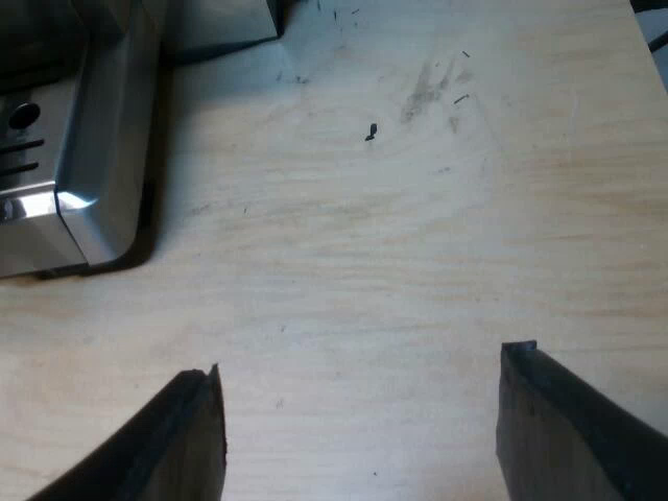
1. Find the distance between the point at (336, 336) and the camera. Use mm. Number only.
314
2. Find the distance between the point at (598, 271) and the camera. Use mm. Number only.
304
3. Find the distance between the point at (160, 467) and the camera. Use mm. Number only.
84
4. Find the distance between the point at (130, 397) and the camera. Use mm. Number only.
319
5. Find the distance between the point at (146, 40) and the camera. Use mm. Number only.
405
